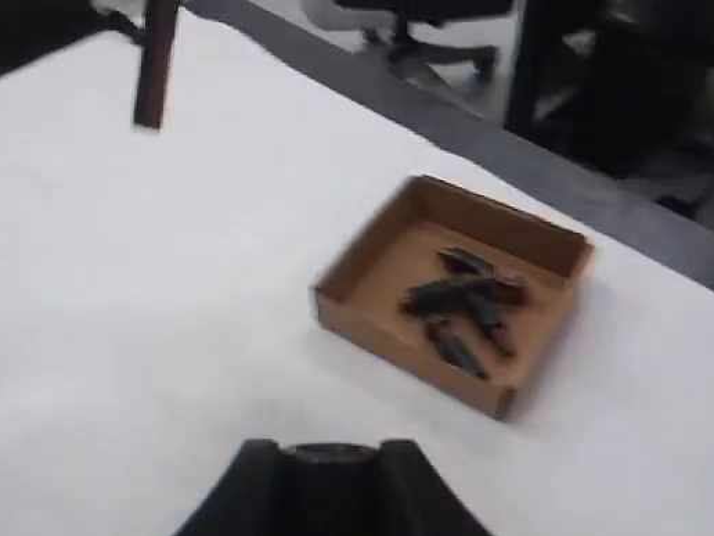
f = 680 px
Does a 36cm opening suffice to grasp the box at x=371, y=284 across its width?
Yes.

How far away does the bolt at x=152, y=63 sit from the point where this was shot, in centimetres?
Around 25.4cm.

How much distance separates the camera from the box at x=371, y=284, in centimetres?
Around 53.4cm.

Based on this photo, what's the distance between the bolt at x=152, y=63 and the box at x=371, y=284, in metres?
Around 0.307m.

